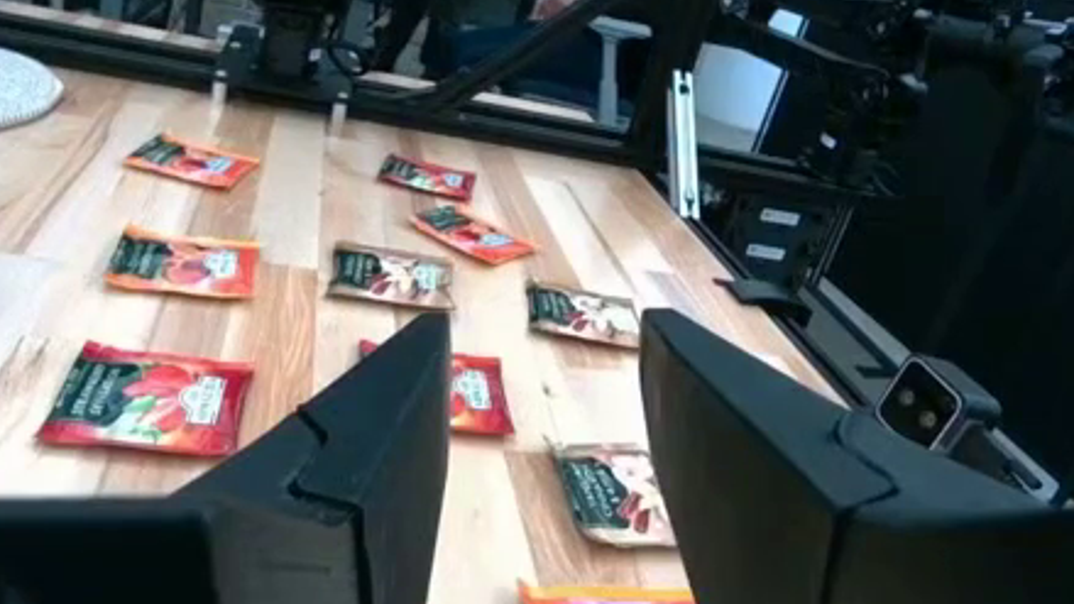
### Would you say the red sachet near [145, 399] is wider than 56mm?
yep

